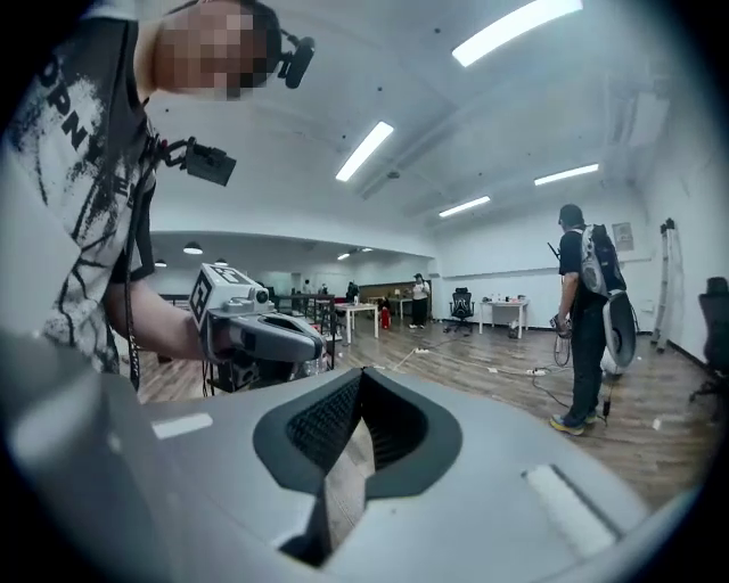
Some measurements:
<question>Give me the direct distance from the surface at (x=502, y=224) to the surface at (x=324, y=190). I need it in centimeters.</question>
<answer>398.3cm</answer>
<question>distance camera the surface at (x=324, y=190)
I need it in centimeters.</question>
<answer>297.3cm</answer>
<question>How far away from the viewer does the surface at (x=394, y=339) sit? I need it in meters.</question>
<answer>3.198m</answer>
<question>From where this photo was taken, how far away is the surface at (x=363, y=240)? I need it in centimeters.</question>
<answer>345.9cm</answer>
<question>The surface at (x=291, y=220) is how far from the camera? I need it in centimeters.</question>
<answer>274.3cm</answer>
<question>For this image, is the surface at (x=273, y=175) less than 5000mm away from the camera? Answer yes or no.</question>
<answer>yes</answer>
